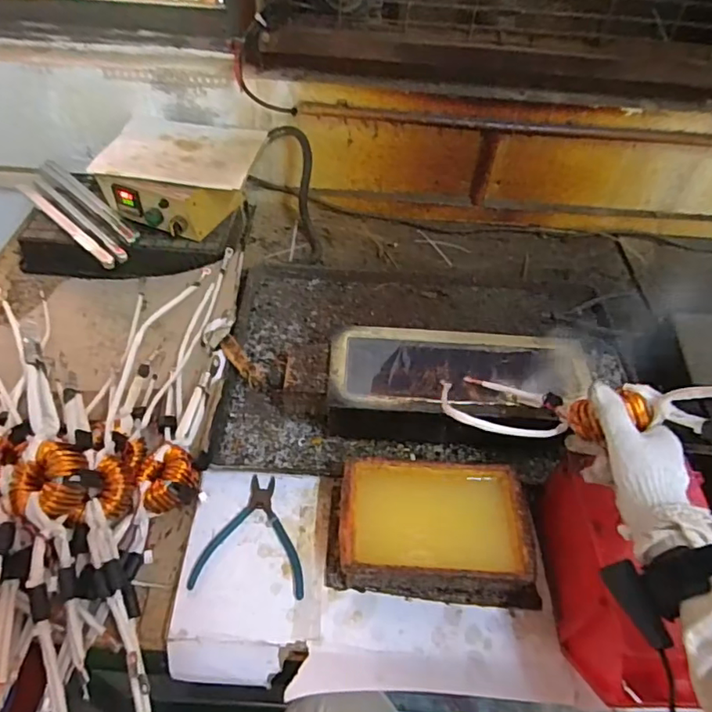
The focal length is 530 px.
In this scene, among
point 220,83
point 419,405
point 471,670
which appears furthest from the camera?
point 220,83

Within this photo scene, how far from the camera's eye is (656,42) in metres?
0.887

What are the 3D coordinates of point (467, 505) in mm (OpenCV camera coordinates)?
(124, 167, 596)

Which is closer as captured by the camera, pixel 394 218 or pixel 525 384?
pixel 525 384

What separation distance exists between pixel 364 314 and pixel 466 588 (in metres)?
0.446

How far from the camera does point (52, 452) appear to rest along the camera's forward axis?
21.79 inches

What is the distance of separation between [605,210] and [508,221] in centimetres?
20.0

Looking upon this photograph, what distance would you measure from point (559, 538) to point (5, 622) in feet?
1.853

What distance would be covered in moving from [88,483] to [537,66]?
930mm

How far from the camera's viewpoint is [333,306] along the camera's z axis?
34.91 inches

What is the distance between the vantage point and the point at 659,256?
1.062 meters

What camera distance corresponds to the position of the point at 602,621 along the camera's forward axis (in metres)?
0.479

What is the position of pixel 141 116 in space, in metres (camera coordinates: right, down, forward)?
(-0.406, -0.453, 1.009)

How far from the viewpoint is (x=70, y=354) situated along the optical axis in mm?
824

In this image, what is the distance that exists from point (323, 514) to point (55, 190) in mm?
815

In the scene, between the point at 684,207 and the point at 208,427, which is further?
the point at 684,207

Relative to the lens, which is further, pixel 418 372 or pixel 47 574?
pixel 418 372

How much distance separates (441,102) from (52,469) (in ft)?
2.789

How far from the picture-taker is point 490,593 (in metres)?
0.580

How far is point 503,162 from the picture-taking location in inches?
40.44

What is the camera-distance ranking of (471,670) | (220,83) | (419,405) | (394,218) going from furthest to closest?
(394,218) > (220,83) > (419,405) > (471,670)

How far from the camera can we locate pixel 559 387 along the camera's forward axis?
0.683 m

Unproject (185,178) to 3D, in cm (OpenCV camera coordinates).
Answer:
(-27.7, -28.9, 87.0)
